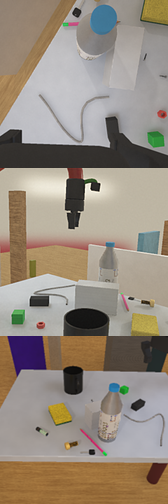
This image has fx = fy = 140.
From the viewpoint of this photo, the surface at column 151, row 96 is 38.0 cm away.
Relative to the camera, the block located at column 111, row 126 sits at a depth of 35.8 cm.
Measured from the camera, the key located at column 77, row 10 is 34.5 cm away.
The camera is separated from the nut located at column 163, row 115 by 38.1 cm.
